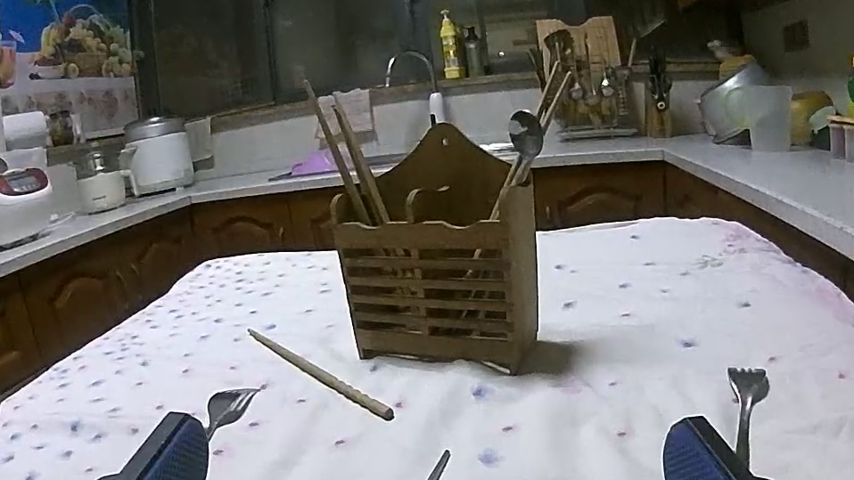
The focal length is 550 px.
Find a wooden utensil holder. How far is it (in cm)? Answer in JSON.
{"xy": [453, 288], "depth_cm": 40.9}
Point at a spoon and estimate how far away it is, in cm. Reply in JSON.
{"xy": [225, 409], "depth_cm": 37.9}
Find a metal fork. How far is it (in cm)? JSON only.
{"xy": [750, 380], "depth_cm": 32.5}
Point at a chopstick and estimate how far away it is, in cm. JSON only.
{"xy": [378, 409], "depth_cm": 36.7}
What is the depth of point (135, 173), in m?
1.76
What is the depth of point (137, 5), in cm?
220.3
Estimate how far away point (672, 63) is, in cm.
178.8
